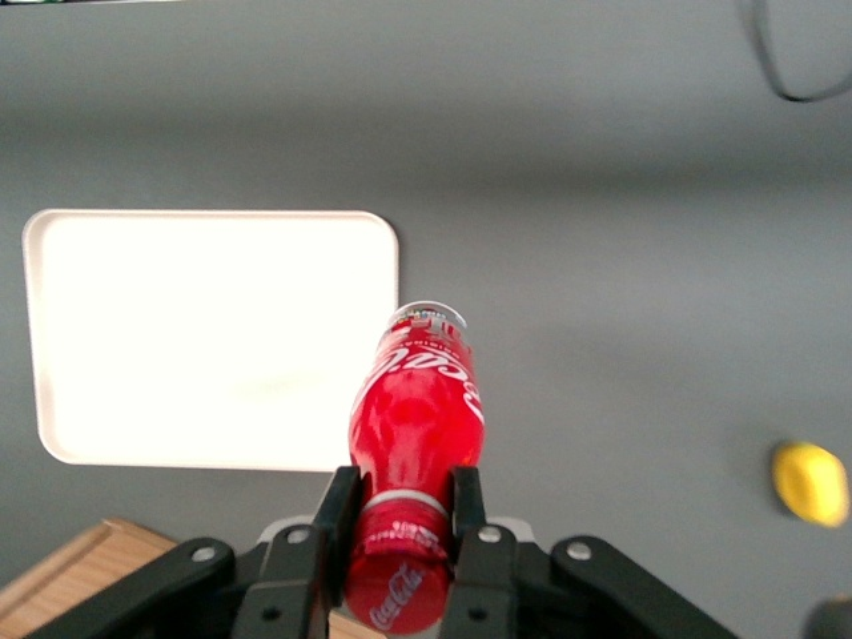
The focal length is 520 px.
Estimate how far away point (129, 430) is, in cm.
53.6
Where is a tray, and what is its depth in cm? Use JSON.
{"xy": [200, 333], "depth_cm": 52.4}
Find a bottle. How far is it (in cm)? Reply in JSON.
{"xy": [416, 406], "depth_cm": 15.7}
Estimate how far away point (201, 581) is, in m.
0.098
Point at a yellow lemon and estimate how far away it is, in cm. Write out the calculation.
Pixel: (808, 482)
Endpoints: (810, 442), (810, 523)
Size in the image = 523 - 442 = 81 px
True size: about 8.3 cm
Distance = focal length * true size / size in the image = 520 * 8.3 / 81 = 53.3 cm
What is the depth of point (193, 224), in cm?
51.3
